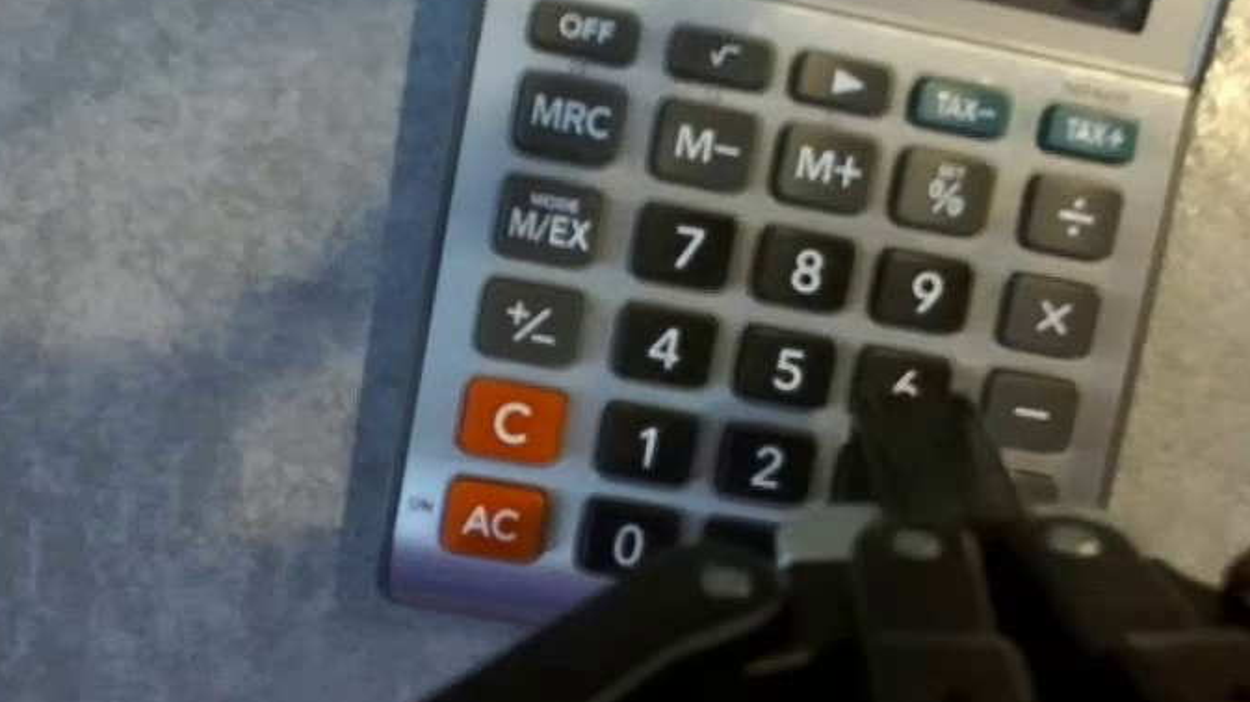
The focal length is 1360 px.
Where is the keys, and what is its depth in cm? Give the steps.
Location: (788, 366)
Edge pixels: (738, 359), (831, 376)
Apparent size = sqrt((831 - 738)**2 + (376 - 359)**2) = 95 px
Real size ~ 1.4 cm
Depth = focal length * real size / apparent size = 1360 * 1.4 / 95 = 20.0 cm
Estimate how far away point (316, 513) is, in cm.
20.1
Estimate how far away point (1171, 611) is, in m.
0.115
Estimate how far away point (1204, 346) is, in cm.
21.4
